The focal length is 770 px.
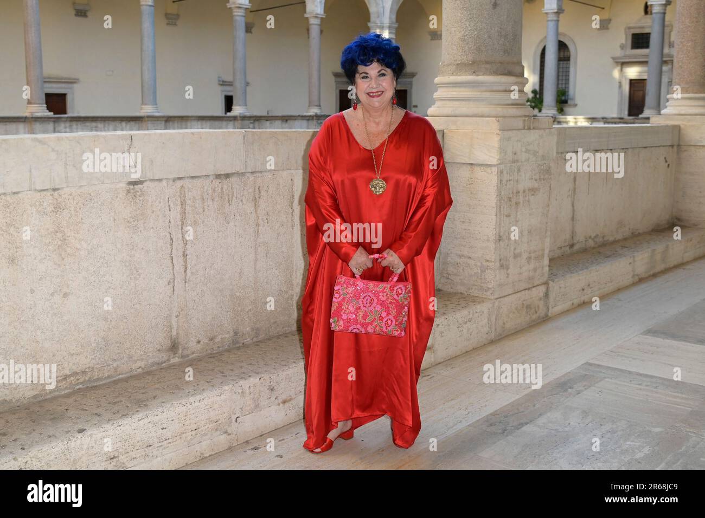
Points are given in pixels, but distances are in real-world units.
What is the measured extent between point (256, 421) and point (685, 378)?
2415 mm

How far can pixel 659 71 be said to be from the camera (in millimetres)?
21891

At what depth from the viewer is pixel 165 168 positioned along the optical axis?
3.33 m

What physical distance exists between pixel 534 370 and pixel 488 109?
66.2 inches

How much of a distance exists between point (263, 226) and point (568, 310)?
284 cm

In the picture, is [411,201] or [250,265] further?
[250,265]

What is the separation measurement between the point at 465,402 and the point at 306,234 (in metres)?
1.28

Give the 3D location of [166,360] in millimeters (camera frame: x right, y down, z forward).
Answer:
(-838, 458, 3447)

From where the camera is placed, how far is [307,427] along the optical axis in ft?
10.5

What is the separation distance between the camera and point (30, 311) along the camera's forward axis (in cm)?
293

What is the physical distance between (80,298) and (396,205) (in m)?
1.33

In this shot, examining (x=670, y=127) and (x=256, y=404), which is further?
(x=670, y=127)

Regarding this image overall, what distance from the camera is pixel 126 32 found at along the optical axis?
2297cm

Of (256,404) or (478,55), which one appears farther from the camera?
(478,55)

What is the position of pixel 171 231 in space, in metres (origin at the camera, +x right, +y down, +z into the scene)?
(-0.80, -0.12, 3.39)

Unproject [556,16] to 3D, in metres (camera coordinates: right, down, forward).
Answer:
(6.30, -7.49, 23.64)

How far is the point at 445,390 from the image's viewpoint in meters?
4.00

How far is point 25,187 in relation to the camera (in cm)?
286

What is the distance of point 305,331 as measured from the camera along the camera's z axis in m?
3.20

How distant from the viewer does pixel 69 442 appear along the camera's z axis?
2.66 meters

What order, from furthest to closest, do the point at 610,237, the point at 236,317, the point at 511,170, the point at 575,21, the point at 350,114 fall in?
1. the point at 575,21
2. the point at 610,237
3. the point at 511,170
4. the point at 236,317
5. the point at 350,114

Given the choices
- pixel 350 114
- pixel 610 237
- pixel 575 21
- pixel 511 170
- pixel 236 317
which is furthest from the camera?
pixel 575 21

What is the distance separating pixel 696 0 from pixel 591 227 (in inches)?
127
